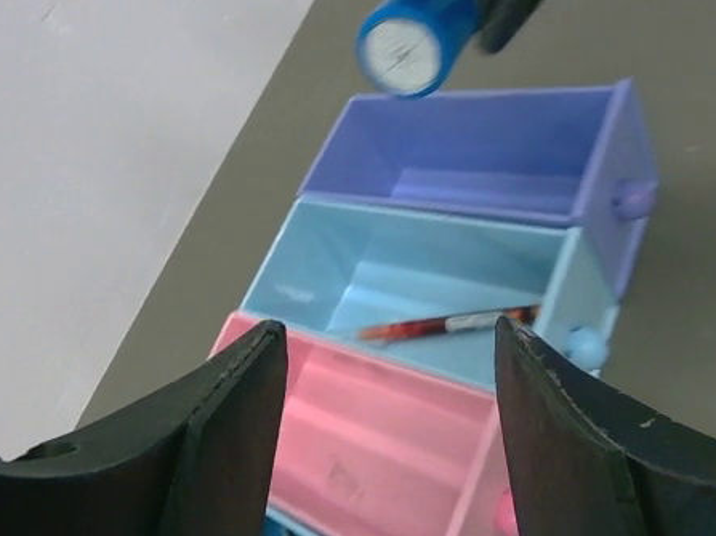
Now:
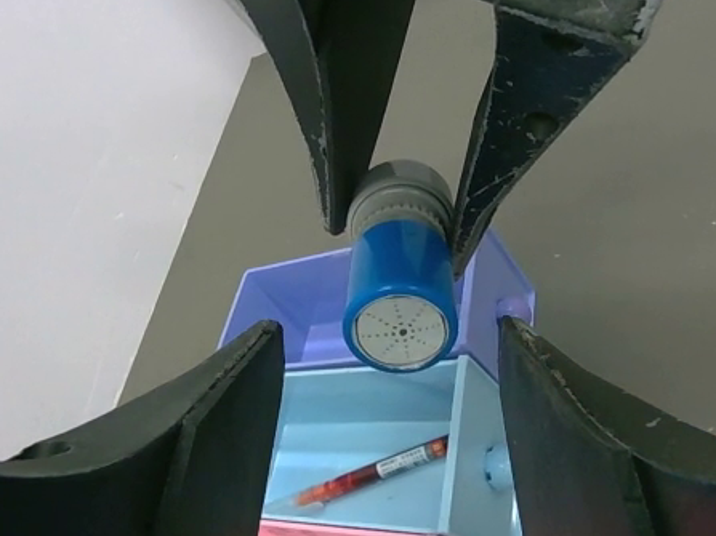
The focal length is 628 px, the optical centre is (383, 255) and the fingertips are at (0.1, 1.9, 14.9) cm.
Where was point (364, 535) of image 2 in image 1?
[426, 380]
